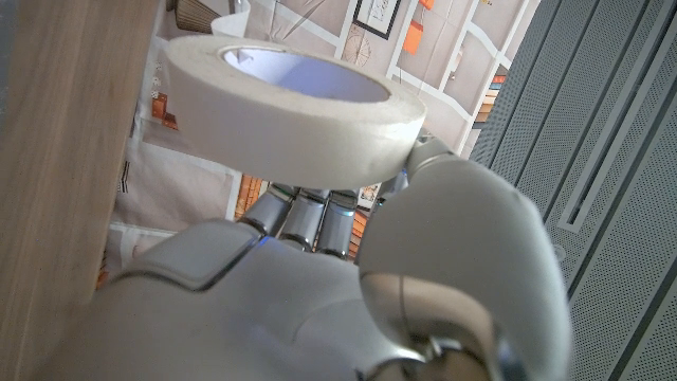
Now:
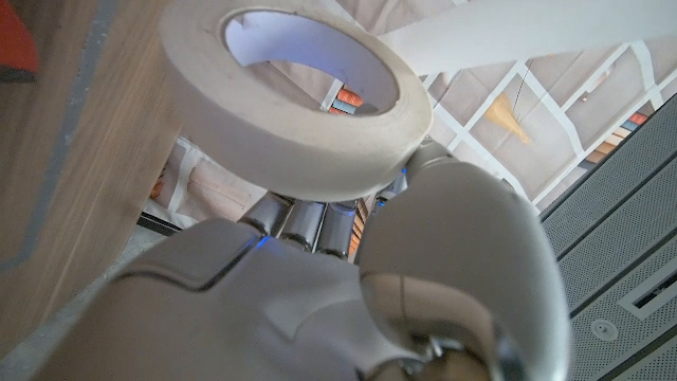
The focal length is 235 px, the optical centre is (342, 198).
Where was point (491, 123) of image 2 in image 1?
hidden
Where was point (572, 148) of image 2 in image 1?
[461, 117]
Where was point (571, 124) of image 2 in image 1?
[452, 99]
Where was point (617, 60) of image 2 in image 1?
[463, 43]
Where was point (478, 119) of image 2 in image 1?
hidden
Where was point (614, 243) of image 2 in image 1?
[539, 178]
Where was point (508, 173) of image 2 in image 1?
hidden
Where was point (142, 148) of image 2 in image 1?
[70, 245]
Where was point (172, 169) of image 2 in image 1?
[114, 255]
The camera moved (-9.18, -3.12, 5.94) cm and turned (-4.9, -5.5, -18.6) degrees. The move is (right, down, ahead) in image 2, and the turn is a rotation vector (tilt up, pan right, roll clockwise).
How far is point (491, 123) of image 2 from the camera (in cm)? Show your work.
Match in image 1: hidden, so can't triangulate
Estimated depth: about 54.2 cm
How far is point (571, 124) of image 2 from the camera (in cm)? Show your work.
Match in image 1: (452, 99)
Lens distortion: small, but non-square pixels can throw off triangulation
Estimated depth: about 55.8 cm
